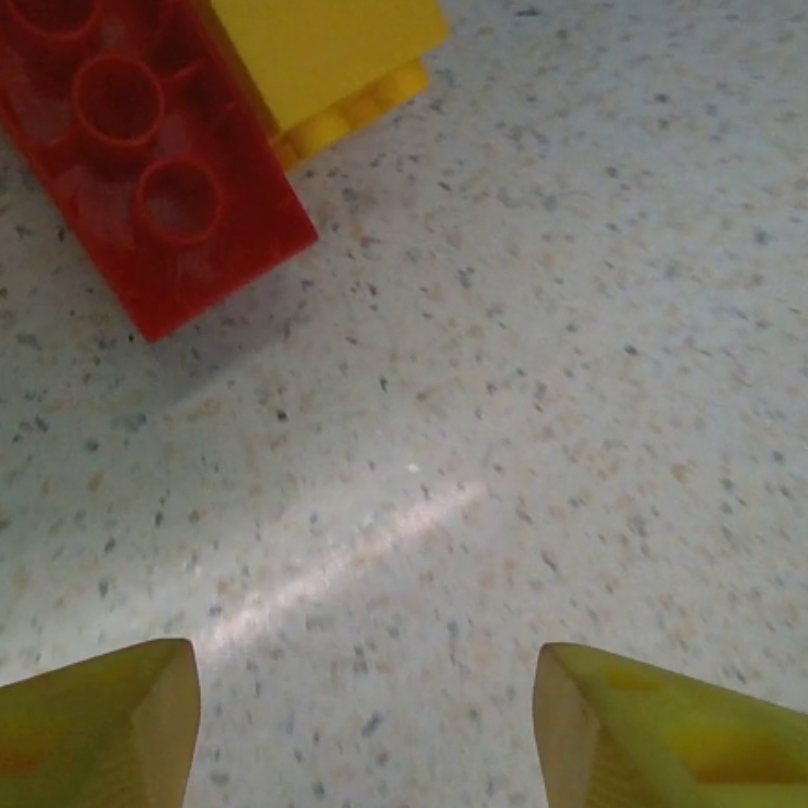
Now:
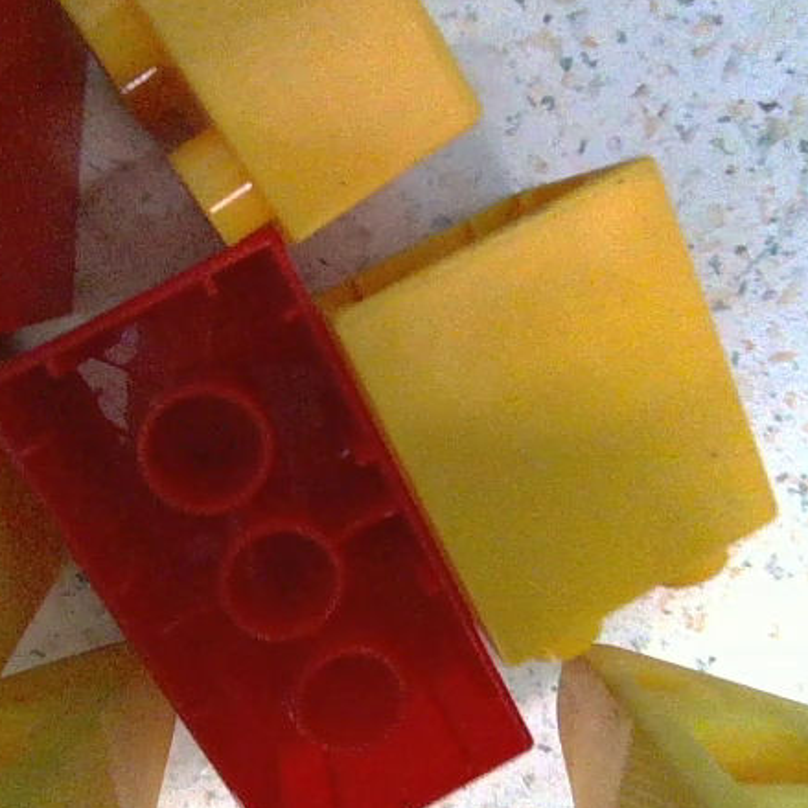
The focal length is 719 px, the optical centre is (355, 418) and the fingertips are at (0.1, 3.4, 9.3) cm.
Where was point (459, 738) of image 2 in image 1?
[266, 232]
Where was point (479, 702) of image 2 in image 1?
[277, 202]
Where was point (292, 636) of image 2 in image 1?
[132, 139]
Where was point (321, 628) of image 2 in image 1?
[151, 138]
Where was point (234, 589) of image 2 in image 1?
[83, 101]
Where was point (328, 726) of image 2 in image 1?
[168, 218]
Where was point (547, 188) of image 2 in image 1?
out of view
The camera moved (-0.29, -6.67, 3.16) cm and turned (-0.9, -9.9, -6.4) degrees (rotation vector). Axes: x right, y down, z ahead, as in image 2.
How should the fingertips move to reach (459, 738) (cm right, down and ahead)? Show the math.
Same point in image 1: (266, 232)
Lens distortion: small
Without the rotation = (266, 232) rotated by (0.9, 9.9, 6.4) degrees = (412, 219)
Shift in y = 219 - 738 = -519 px
Pixels from centre = 219 - 418 = -199 px
Depth = (focal length * move down - pixels from centre * move ahead) / shift = (719 * (-6.67) - (-199) * 3.16) / (-519) = (-4795.73 - (-628.84)) / (-519) = -4166.89 / (-519) = 8.0 cm
Right of the camera = (x - centre x) * depth / focal length = (459 - 355) * 8.0 / 719 = 1.2 cm
Down from the camera = (y - centre y) * depth / focal length = (738 - 418) * 8.0 / 719 = 3.6 cm
From the fingertips = (right, down, depth) - fingertips = (1.2, 3.6, 8.0) - (0.1, 3.4, 9.3) = (1.1, 0.2, -1.3) cm
Between the fingers? yes
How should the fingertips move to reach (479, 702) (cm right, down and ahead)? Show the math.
Same point in image 1: (277, 202)
Lens distortion: small
Without the rotation = (277, 202) rotated by (0.9, 9.9, 6.4) degrees = (427, 189)
Shift in y = 189 - 702 = -513 px
Pixels from centre = 189 - 418 = -229 px
Depth = (focal length * move down - pixels from centre * move ahead) / shift = (719 * (-6.67) - (-229) * 3.16) / (-513) = (-4795.73 - (-723.64)) / (-513) = -4072.09 / (-513) = 7.9 cm
Right of the camera = (x - centre x) * depth / focal length = (479 - 355) * 7.9 / 719 = 1.4 cm
Down from the camera = (y - centre y) * depth / focal length = (702 - 418) * 7.9 / 719 = 3.1 cm
From the fingertips = (right, down, depth) - fingertips = (1.4, 3.1, 7.9) - (0.1, 3.4, 9.3) = (1.3, -0.3, -1.4) cm
Between the fingers? yes
